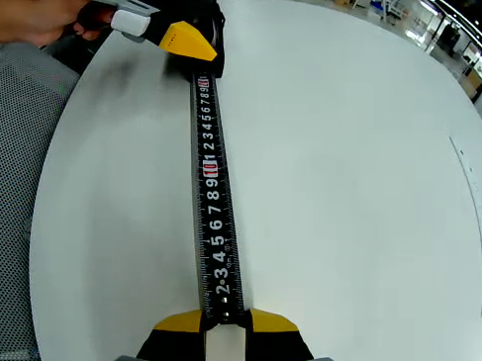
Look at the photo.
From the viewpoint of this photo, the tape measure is 12 centimeters away.
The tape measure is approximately 2 centimeters in width.
